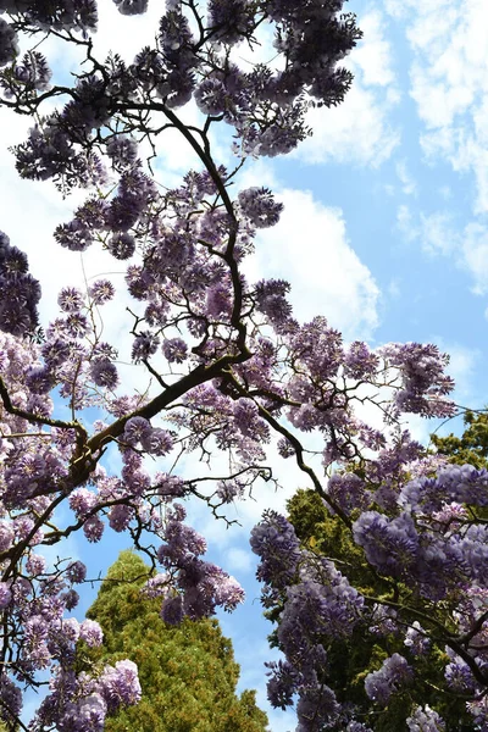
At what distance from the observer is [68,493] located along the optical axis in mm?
5926

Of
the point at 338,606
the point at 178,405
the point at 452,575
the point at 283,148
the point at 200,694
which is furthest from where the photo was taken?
the point at 200,694

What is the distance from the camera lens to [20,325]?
448 cm

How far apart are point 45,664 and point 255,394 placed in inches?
120

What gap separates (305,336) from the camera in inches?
261

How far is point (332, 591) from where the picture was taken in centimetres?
404

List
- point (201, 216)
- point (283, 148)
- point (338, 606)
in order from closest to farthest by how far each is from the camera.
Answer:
point (338, 606)
point (283, 148)
point (201, 216)

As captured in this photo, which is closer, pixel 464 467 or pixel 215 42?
pixel 464 467

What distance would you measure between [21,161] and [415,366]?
3.68 meters

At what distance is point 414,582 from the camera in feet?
11.5

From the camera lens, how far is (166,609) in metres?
6.23

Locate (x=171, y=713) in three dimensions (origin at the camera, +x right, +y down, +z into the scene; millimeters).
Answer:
(-1361, 6509, 12617)

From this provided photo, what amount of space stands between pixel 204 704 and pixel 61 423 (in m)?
9.69

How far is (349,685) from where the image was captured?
12.4 meters

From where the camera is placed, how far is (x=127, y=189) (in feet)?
17.2

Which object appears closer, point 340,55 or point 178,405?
point 340,55

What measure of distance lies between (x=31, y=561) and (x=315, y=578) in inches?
179

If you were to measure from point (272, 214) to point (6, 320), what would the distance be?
2100mm

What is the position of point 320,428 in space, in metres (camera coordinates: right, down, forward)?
(0.74, 0.61, 6.57)

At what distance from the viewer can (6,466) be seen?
19.9 ft

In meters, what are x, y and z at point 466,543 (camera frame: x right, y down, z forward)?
(1.13, 0.90, 3.42)

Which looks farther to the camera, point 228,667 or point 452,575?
point 228,667

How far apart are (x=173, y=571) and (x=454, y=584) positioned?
10.9 ft
